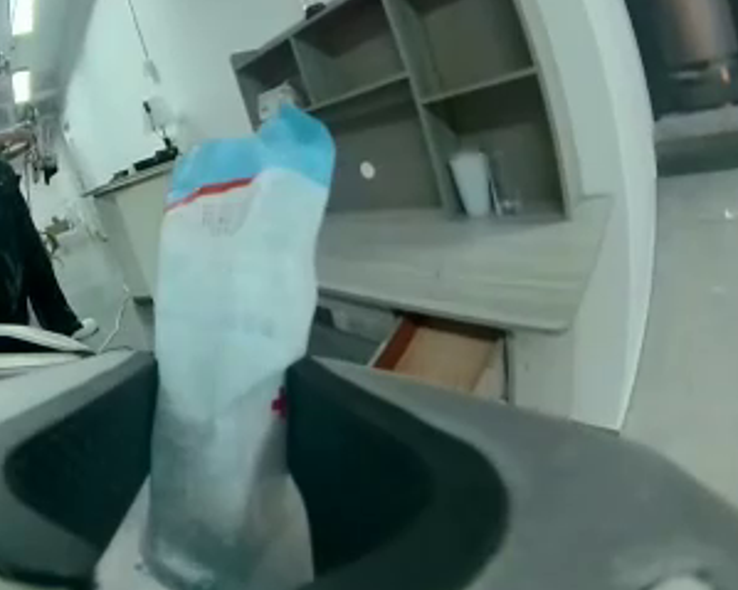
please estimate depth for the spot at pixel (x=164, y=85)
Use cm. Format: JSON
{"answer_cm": 154.4}
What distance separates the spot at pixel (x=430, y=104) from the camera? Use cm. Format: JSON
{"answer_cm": 78.2}
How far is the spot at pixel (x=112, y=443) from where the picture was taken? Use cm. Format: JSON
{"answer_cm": 7.6}
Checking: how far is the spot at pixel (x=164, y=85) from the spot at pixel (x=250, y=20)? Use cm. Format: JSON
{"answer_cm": 89.7}
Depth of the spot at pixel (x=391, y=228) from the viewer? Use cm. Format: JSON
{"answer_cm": 93.6}
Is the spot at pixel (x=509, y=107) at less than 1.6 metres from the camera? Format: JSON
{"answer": true}
